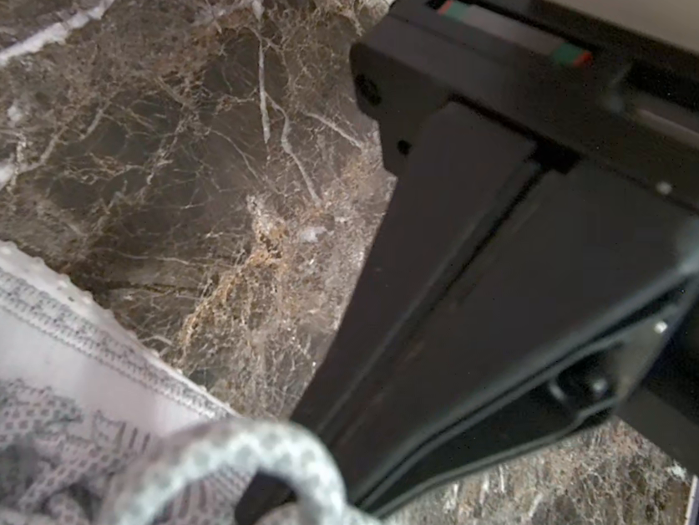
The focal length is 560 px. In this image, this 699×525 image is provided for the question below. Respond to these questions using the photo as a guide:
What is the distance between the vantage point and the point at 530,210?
3.57 inches

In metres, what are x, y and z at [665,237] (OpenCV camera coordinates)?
(0.040, -0.003, 0.083)

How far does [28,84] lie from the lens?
0.538 feet

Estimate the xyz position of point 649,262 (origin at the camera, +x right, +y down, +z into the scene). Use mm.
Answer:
(38, 0, 83)

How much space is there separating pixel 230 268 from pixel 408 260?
0.405ft

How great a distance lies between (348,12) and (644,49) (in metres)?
0.21

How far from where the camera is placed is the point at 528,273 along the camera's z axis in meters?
0.09

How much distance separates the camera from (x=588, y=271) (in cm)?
8.5

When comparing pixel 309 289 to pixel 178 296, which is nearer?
pixel 178 296

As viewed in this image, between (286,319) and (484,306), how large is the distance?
0.14 metres

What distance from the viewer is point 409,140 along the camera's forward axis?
116 mm

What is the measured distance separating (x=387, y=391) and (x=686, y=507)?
417 mm

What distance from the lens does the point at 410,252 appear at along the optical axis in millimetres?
93

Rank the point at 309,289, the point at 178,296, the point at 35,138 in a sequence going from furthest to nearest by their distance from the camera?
the point at 309,289 → the point at 178,296 → the point at 35,138

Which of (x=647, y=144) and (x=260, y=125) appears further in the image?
(x=260, y=125)

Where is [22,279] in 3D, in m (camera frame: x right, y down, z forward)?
(-0.082, 0.004, 0.128)

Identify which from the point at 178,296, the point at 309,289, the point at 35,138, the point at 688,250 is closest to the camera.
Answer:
the point at 688,250

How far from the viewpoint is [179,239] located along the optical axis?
0.628 ft

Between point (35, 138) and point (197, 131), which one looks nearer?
point (35, 138)

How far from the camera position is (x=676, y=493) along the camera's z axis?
417mm

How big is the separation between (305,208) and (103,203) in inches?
3.46

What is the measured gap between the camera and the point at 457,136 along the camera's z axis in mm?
98

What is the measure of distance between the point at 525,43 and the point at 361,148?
0.558 feet
